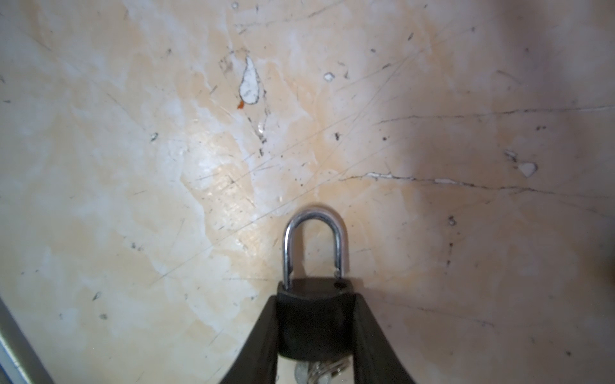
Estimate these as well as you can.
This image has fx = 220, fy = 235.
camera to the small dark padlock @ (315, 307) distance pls around 8.5 centimetres
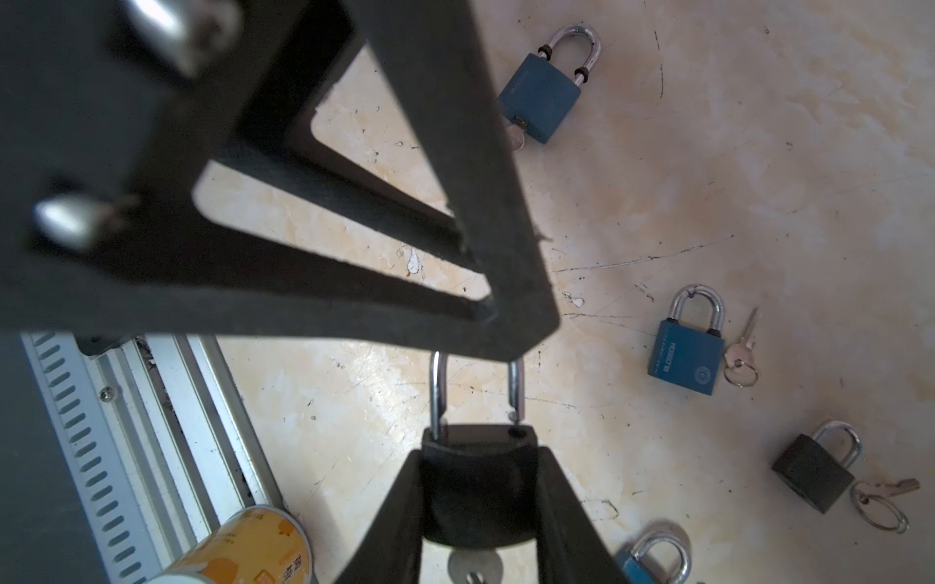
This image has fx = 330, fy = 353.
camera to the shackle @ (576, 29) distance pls around 23.5 centimetres
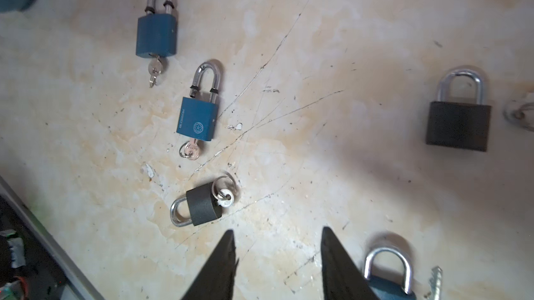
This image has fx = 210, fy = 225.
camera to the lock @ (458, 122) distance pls around 13.8 centimetres
